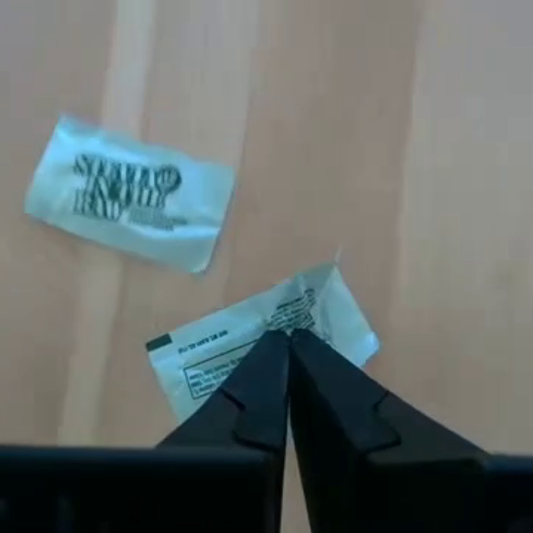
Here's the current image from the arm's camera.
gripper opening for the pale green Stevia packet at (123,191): 1.3 inches
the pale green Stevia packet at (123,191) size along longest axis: 2.4 inches
